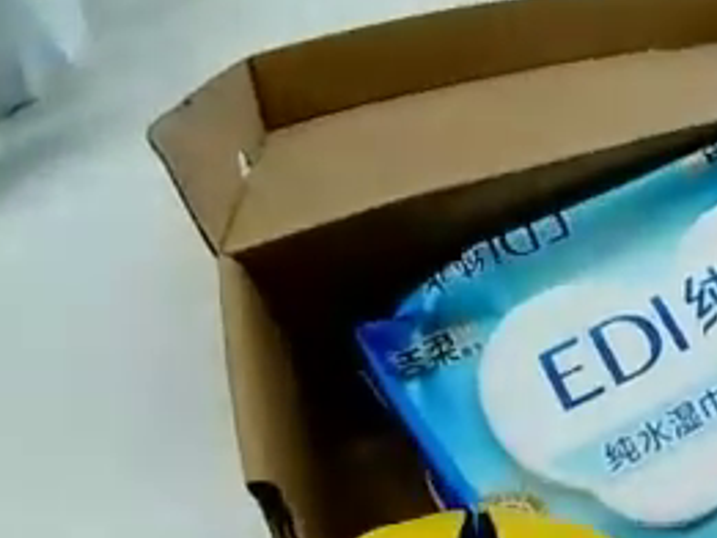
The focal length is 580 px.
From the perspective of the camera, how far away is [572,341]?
0.140 m

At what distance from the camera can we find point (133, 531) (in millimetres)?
206

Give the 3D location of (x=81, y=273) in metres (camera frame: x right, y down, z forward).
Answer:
(-0.153, 0.003, 0.293)

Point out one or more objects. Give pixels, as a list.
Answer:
- open brown shoe box (405, 122)

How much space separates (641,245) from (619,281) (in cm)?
1.2

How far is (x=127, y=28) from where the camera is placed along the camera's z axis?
1.497 ft

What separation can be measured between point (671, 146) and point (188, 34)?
384mm

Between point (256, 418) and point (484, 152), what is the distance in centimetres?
10.0

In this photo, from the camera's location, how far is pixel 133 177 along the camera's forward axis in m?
0.328

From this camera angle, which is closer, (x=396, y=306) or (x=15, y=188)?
(x=396, y=306)

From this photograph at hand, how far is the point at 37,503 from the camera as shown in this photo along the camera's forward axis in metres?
0.221

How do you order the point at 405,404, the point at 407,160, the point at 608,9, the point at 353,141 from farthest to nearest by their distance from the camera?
the point at 608,9
the point at 353,141
the point at 407,160
the point at 405,404

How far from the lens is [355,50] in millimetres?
273

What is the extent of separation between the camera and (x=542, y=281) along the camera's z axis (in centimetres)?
15.2

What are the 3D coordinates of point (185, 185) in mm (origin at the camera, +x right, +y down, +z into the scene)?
(-47, -22, 149)

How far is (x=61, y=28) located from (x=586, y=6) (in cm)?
40.1

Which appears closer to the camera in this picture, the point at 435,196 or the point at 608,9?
the point at 435,196

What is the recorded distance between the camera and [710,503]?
0.108 metres
